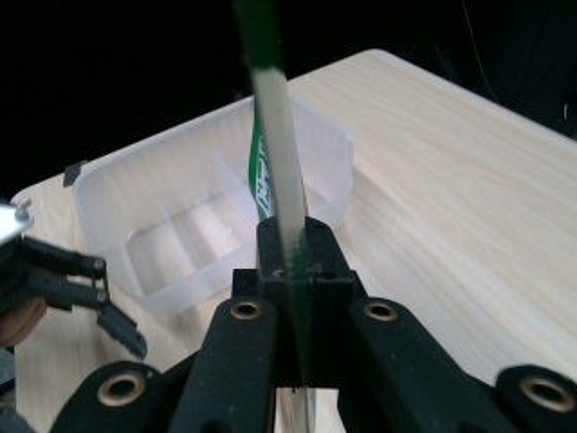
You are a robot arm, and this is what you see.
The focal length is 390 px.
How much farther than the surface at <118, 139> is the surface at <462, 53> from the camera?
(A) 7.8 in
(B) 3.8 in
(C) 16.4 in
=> C
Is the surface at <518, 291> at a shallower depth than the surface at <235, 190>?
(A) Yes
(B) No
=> A
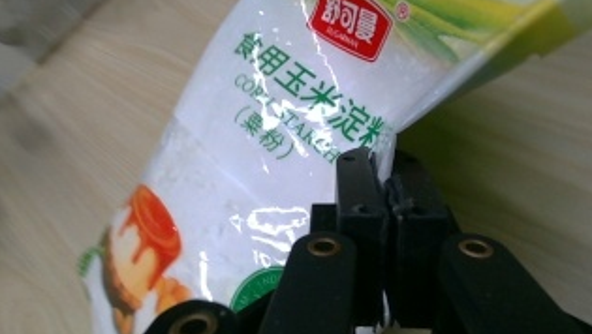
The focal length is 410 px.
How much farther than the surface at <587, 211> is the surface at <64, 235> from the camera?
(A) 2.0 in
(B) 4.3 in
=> B
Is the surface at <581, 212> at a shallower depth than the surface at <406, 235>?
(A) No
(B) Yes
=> A
